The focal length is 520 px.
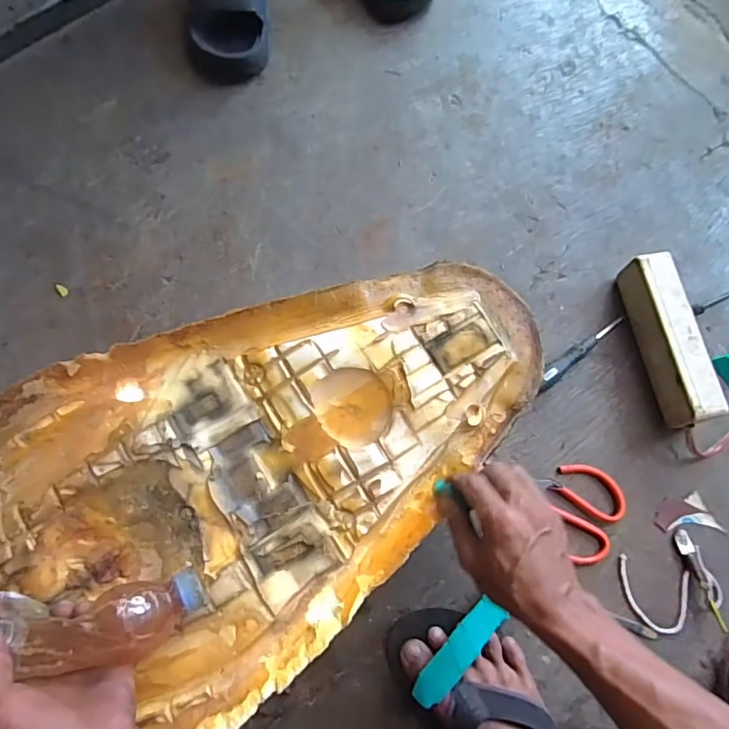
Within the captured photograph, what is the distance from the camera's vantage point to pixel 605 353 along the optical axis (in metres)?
0.642

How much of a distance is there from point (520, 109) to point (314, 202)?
12.43 inches

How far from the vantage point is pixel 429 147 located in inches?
28.31

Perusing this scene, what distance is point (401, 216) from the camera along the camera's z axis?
689mm

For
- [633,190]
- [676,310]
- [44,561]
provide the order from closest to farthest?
[44,561]
[676,310]
[633,190]

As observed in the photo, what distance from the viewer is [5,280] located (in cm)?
64.3

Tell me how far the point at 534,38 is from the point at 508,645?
2.607 ft

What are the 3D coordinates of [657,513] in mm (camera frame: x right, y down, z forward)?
(327, 169, 593)

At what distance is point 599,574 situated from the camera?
570mm

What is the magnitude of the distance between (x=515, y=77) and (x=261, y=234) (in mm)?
423

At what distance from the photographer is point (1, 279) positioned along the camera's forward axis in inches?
25.30

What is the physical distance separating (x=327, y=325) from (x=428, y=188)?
297mm

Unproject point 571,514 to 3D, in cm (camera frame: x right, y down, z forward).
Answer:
(23.0, 16.9, 58.6)

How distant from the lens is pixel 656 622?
1.824ft

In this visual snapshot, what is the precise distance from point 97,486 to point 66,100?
56.7 cm

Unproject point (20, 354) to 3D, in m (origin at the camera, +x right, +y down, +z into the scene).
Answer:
(-0.422, -0.011, 0.609)

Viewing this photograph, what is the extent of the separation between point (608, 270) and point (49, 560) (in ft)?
2.271

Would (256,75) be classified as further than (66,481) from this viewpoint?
Yes

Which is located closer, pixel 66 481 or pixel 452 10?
pixel 66 481

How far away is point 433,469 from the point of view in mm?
493

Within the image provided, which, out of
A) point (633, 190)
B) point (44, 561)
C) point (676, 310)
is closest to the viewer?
point (44, 561)

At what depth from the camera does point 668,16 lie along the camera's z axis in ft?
2.603

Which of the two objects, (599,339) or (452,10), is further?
(452,10)
